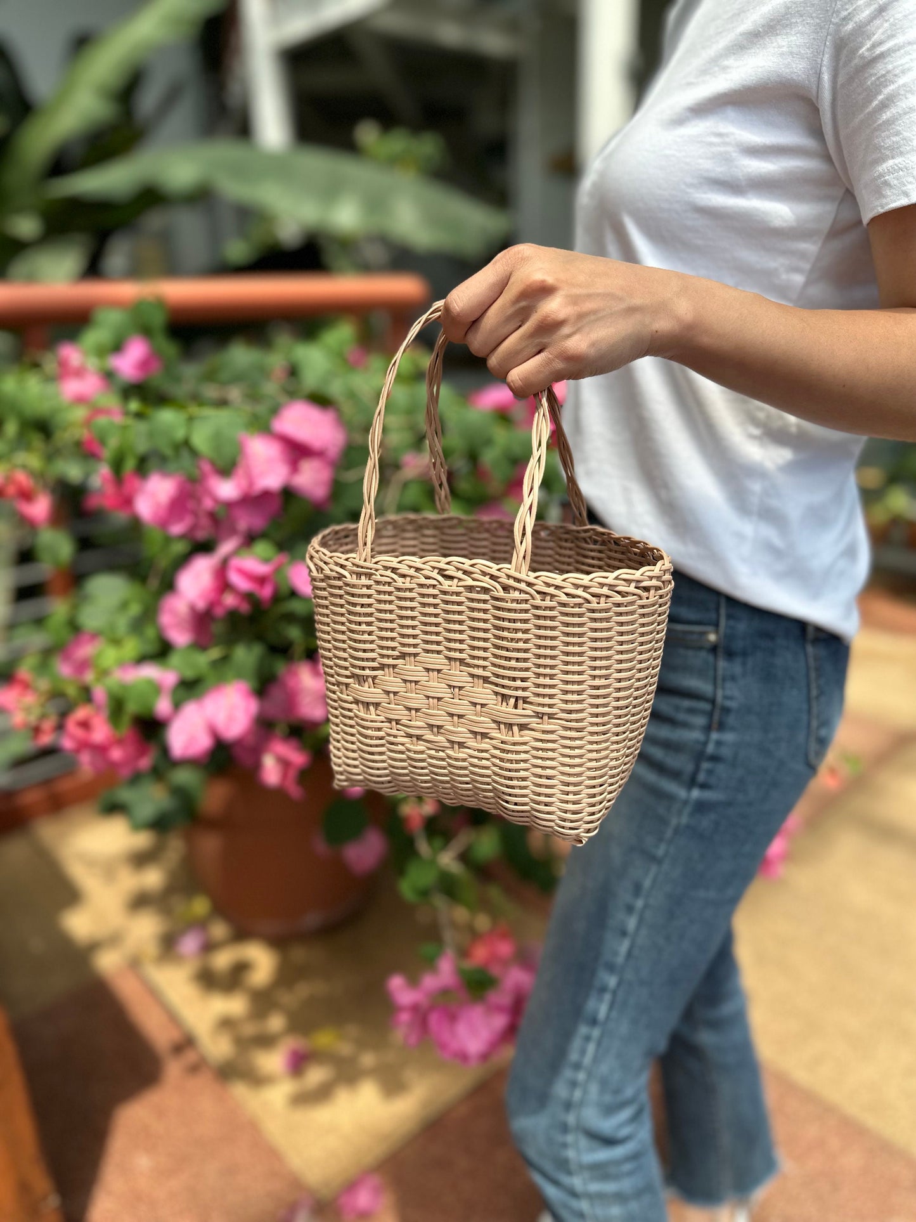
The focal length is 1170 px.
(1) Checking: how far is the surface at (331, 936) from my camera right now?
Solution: Close to 5.2 feet.
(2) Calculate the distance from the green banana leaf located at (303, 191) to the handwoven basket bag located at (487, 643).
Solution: Looks like 7.1 feet.
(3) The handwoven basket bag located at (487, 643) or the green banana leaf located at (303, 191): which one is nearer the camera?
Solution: The handwoven basket bag is closer to the camera.
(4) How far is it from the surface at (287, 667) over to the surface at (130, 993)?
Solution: I'd say 1.8 feet.
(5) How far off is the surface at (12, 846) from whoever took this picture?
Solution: I'd say 6.0 feet.
